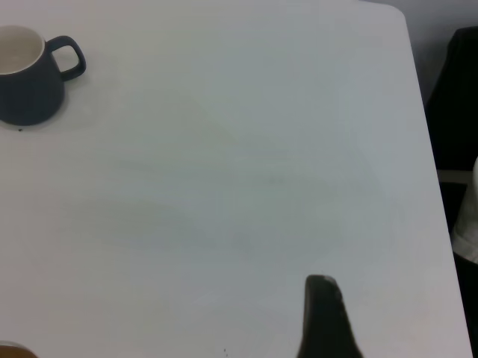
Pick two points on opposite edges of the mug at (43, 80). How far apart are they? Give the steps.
Real span ≈ 9.8 cm
Edge pixels: (43, 39), (43, 121)
Apparent span = 121 - 39 = 82 px
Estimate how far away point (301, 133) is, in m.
0.573
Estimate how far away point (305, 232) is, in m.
0.504
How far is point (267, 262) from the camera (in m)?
0.482
